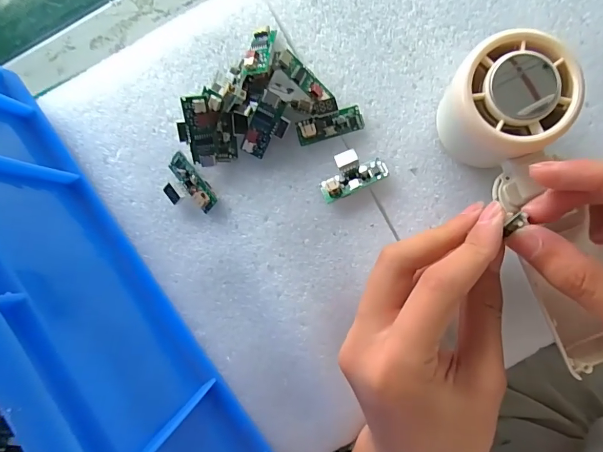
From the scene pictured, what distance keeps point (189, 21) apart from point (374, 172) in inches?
5.80

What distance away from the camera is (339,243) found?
0.779 feet

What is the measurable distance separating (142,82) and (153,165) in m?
0.052

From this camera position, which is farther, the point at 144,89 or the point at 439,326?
the point at 144,89

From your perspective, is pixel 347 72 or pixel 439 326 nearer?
pixel 439 326

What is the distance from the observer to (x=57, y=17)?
304 millimetres

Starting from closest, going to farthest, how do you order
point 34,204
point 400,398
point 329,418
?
point 400,398 < point 34,204 < point 329,418

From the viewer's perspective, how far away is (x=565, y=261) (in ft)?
0.546

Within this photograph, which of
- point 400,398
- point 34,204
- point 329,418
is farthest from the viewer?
point 329,418

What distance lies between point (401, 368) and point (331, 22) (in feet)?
0.645

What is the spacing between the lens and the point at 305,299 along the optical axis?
238mm

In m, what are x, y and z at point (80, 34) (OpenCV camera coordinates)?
(-0.155, -0.136, 0.294)

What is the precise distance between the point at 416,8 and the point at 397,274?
0.163 metres

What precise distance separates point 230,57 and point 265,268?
129mm

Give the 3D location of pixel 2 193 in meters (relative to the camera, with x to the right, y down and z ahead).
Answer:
(-0.142, -0.016, 0.203)

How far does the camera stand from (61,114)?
0.259 m

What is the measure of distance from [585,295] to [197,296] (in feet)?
0.646

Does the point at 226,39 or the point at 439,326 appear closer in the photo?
the point at 439,326

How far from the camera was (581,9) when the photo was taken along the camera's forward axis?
0.737 feet

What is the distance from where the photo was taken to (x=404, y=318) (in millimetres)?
169

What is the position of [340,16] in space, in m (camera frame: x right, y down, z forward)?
(0.024, -0.125, 0.241)

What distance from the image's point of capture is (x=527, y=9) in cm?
22.8

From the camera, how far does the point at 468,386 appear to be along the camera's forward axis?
0.176 meters
